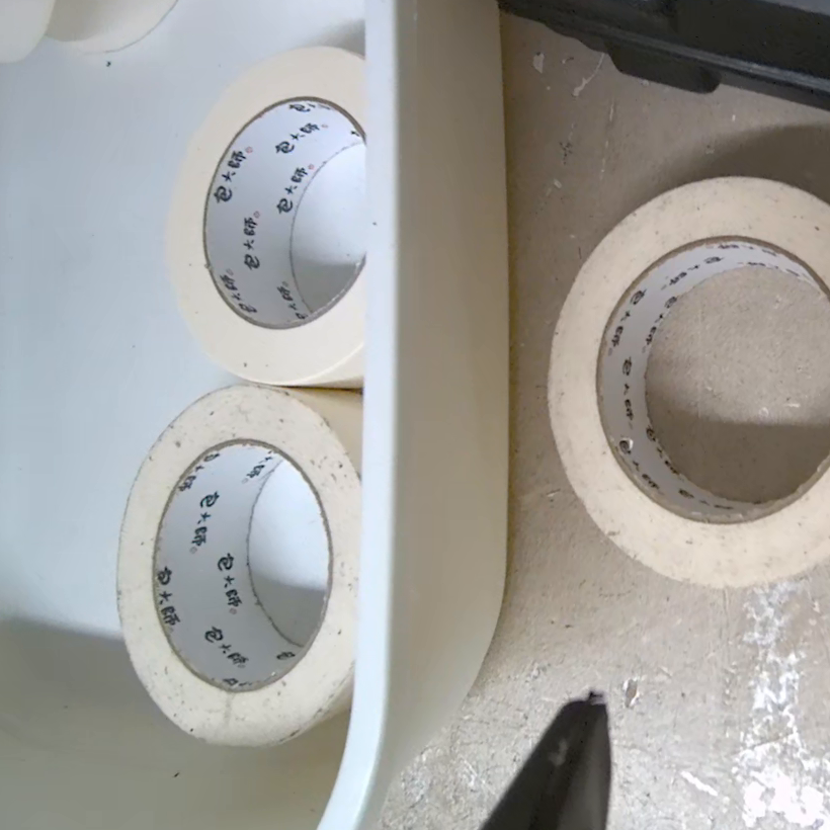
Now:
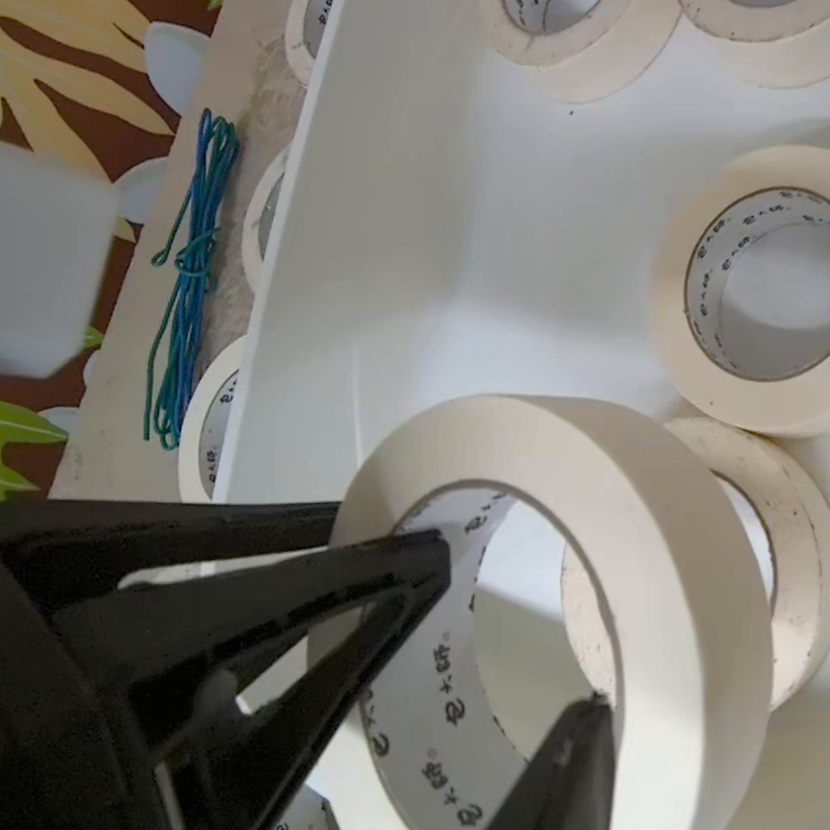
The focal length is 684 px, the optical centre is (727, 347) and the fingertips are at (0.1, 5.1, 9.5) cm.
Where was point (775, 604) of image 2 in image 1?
[333, 572]
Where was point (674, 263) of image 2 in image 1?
[187, 212]
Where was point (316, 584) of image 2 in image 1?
out of view
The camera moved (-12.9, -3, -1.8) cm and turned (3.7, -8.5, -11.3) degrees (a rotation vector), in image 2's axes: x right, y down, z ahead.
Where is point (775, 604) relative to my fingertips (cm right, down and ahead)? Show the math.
Same point in image 1: (333, 572)
Lens distortion: small
Without the rotation = (333, 572) rotated by (-3.7, 8.5, 11.3) degrees = (414, 535)
Shift in x = 414 - 775 = -361 px
Pixels from centre = 414 - 727 = -313 px
Depth = (focal length · move right - pixels from centre · move ahead) / shift = (684 · (-12.9) - (-313) · (-1.8)) / (-361) = (-8823.6 - 563.4) / (-361) = -9387 / (-361) = 26.0 cm
Right of the camera ≈ 1.8 cm
Down from the camera ≈ 9.1 cm
From the fingertips = (right, down, depth) - fingertips = (1.8, 9.1, 26.0) - (0.1, 5.1, 9.5) = (1.7, 4.0, 16.5) cm
Is that point where the fingertips would close? no
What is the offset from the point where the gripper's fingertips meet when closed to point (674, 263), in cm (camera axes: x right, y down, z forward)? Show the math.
Same point in image 1: (187, 212)
Lens distortion: small
Without the rotation = (187, 212) rotated by (-3.7, 8.5, 11.3) degrees = (369, 185)
Shift in x = 369 - 674 = -305 px
Pixels from centre = 369 - 727 = -358 px
Depth = (focal length · move right - pixels from centre · move ahead) / shift = (684 · (-12.9) - (-358) · (-1.8)) / (-305) = (-8823.6 - 644.4) / (-305) = -9468 / (-305) = 31.0 cm
Right of the camera ≈ -2.4 cm
Down from the camera ≈ -3.5 cm
From the fingertips = (right, down, depth) - fingertips = (-2.4, -3.5, 31.0) - (0.1, 5.1, 9.5) = (-2.5, -8.6, 21.5) cm
Is that point where the fingertips would close? no
